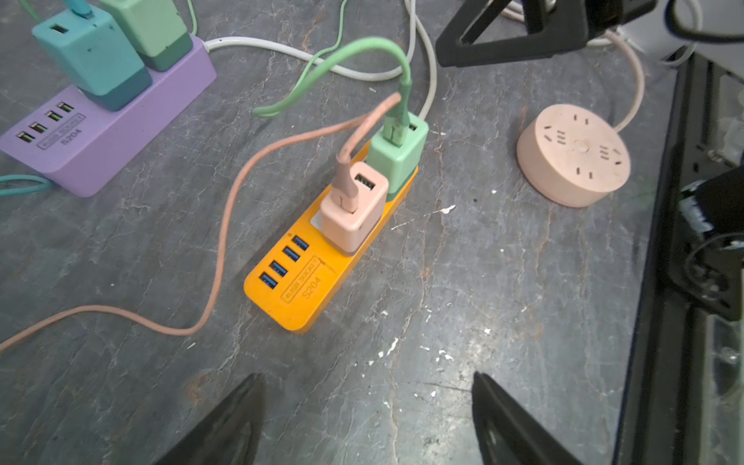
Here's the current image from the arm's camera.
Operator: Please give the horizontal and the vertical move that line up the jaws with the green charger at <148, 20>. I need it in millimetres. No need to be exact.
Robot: 160 left and 135 up
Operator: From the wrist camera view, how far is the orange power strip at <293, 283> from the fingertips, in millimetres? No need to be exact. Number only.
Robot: 95
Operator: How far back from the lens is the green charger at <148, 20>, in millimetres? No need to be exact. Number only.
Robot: 191
